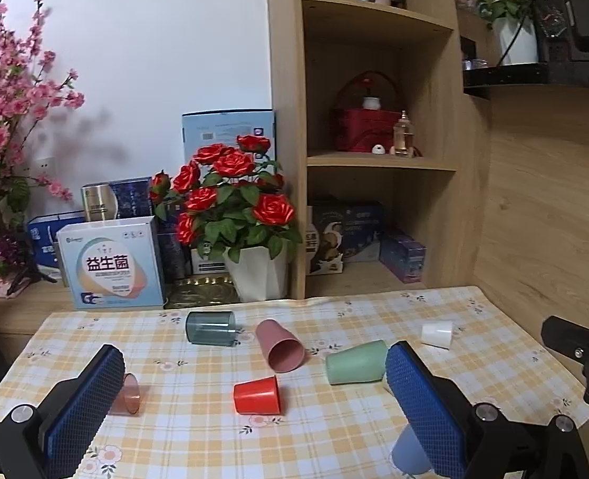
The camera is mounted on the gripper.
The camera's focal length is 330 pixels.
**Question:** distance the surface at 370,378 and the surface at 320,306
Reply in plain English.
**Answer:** From the surface at 370,378 to the surface at 320,306 it is 10.7 in.

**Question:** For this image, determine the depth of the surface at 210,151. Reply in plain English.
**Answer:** The surface at 210,151 appears at a camera distance of 26.1 in.

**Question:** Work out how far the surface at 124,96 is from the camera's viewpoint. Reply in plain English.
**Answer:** The z-distance from the camera to the surface at 124,96 is 34.6 in.

